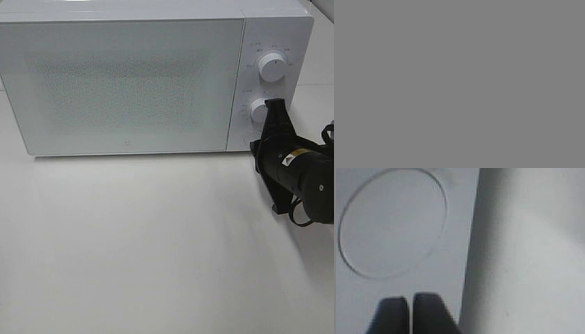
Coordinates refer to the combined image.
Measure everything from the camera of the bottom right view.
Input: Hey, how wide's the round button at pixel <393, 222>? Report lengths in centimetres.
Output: 3.6
